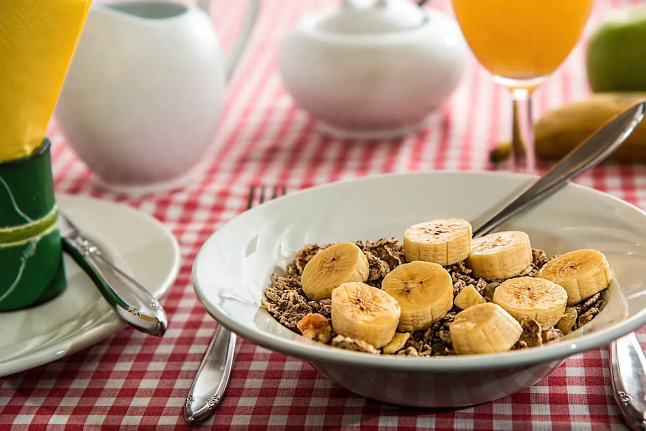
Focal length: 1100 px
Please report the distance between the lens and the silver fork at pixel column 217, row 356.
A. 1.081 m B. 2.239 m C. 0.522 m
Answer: C
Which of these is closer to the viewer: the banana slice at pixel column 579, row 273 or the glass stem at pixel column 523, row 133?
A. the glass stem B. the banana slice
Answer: B
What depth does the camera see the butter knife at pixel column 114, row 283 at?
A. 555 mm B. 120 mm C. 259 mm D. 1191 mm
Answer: A
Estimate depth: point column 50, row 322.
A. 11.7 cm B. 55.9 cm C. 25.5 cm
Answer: B
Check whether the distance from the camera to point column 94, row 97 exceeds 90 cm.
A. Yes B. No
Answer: B
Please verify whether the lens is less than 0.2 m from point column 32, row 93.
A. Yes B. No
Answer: B
